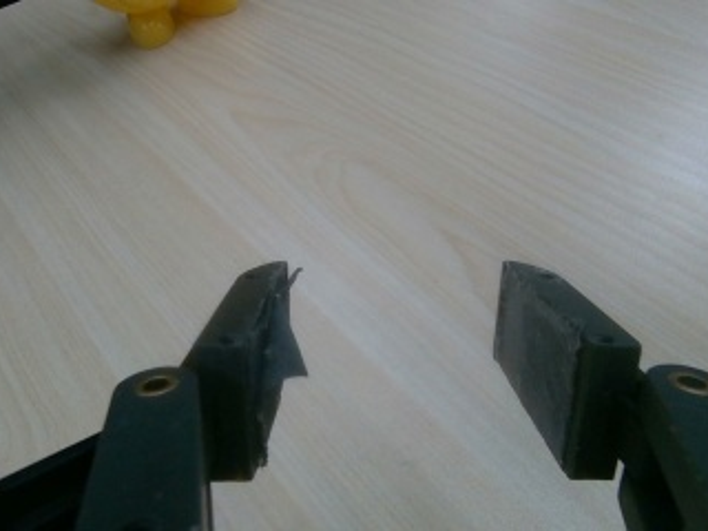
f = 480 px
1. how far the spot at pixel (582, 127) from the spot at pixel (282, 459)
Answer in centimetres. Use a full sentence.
The vector from the spot at pixel (582, 127) to the spot at pixel (282, 459) has a length of 22.2 centimetres.
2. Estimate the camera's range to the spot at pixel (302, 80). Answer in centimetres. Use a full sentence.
The spot at pixel (302, 80) appears at a camera distance of 30.0 centimetres.
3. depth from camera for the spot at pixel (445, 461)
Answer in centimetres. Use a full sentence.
The distance from the camera to the spot at pixel (445, 461) is 16.8 centimetres.
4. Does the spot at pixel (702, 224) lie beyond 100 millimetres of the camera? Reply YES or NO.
YES.
